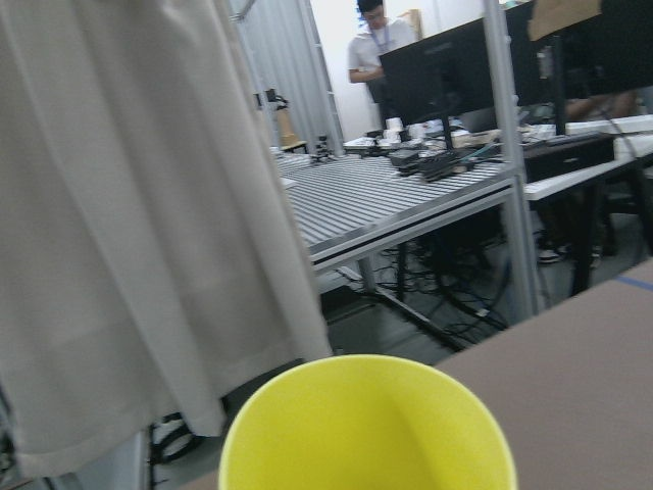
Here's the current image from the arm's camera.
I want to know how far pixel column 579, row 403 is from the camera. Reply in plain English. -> It's about 0.365m away.
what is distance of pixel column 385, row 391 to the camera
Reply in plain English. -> I'd say 0.156m.
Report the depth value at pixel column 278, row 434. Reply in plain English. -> Close to 0.147m.
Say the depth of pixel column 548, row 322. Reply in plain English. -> The depth is 0.478m.
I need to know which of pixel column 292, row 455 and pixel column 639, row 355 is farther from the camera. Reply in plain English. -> Pixel column 639, row 355 is the more distant one.
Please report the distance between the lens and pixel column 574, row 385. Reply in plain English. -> Roughly 0.385m.
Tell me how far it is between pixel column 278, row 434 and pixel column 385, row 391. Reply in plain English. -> Approximately 0.037m.
